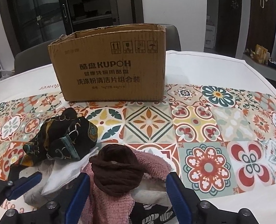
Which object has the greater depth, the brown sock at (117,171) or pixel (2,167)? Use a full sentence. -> In this photo, of the brown sock at (117,171) and pixel (2,167), the more distant one is pixel (2,167).
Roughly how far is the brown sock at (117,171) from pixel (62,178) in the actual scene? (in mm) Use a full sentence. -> Measured point to point, the brown sock at (117,171) and pixel (62,178) are 105 mm apart.
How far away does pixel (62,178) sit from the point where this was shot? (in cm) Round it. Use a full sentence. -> Relative to the camera, pixel (62,178) sits at a depth of 16 cm.
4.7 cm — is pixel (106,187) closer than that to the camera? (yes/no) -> no
